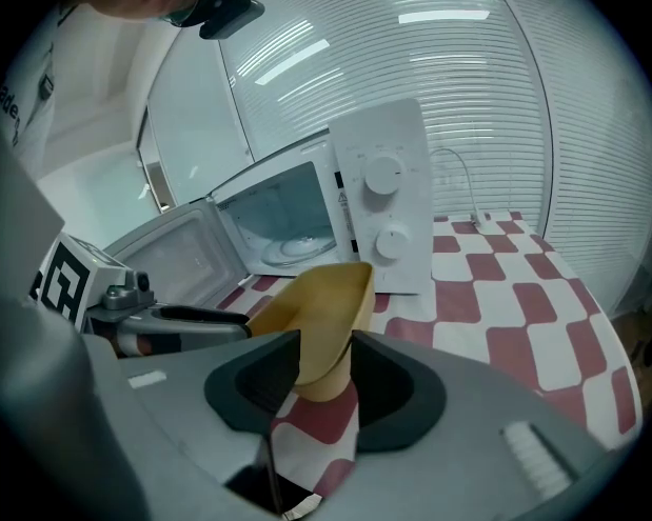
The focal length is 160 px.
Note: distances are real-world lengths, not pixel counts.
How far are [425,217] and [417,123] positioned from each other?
98mm

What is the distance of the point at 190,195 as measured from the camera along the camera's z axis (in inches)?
31.19

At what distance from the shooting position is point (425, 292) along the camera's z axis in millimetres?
215

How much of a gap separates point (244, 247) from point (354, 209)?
1.139ft

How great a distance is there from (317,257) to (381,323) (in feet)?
0.582

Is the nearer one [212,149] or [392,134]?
[392,134]

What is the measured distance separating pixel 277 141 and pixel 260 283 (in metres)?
0.537

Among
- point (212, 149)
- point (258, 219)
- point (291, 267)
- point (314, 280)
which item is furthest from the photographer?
point (212, 149)

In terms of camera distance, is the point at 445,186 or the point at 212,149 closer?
the point at 445,186

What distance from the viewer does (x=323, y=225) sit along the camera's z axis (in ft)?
1.630

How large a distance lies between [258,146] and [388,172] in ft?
2.199

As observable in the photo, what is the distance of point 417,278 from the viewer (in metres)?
0.205

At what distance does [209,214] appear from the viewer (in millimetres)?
326

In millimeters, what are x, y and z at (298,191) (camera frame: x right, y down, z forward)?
(-96, -241, 519)

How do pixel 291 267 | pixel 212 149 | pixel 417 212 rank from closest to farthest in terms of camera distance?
pixel 417 212
pixel 291 267
pixel 212 149

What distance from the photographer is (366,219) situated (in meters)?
0.185

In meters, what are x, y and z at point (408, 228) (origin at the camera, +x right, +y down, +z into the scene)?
(0.095, -0.036, 0.169)

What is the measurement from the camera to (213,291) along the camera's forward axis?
0.347 m

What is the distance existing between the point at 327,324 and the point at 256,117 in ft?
2.554

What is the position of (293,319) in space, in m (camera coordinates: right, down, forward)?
(-0.038, 0.069, 0.178)

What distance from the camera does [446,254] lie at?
293mm

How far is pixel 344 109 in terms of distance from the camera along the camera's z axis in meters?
0.379

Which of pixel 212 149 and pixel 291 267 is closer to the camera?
pixel 291 267
